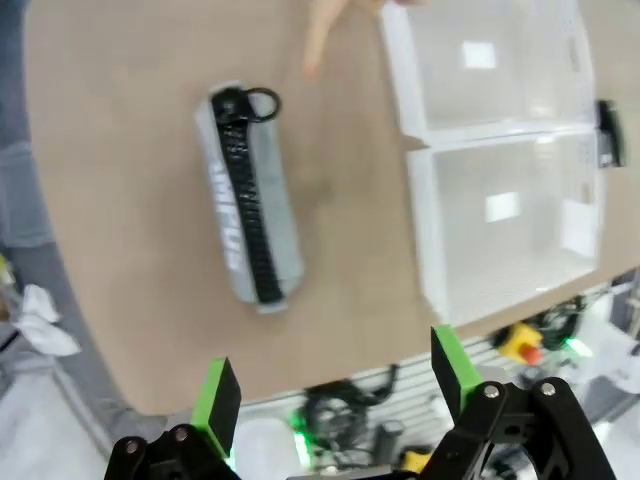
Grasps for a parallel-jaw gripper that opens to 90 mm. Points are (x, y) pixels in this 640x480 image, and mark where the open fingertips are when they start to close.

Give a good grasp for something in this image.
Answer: [[212, 202], [278, 191]]

